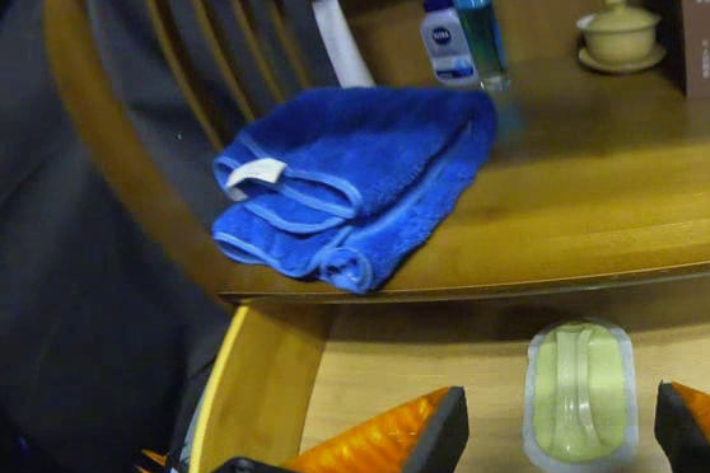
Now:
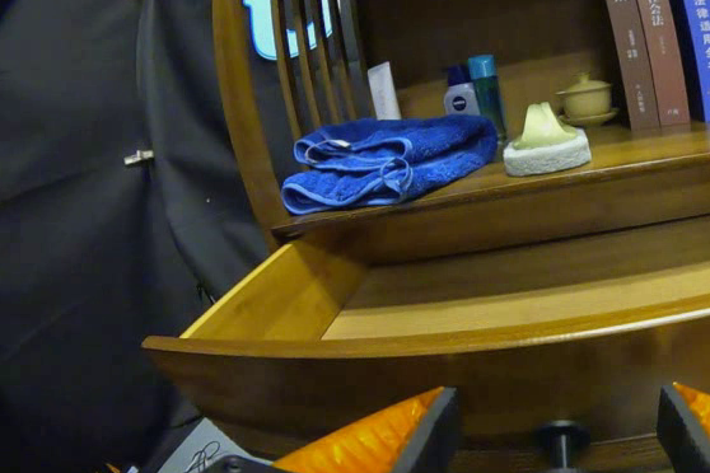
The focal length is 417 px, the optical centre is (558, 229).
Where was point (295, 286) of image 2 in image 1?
[269, 354]
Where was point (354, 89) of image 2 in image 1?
[296, 32]
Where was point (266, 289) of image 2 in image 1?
[237, 387]
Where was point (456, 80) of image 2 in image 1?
[435, 5]
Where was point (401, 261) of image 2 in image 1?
hidden
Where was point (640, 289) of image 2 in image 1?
[680, 358]
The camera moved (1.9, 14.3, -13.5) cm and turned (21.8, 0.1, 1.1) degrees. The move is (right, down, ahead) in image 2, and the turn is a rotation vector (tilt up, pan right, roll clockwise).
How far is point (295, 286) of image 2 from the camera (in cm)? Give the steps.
Match in image 1: (269, 354)
Lens distortion: too large to triangulate
Depth by eye ~ 33.0 cm
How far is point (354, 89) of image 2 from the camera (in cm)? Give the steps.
Match in image 1: (296, 32)
Lens distortion: too large to triangulate
Depth by eye ~ 52.9 cm
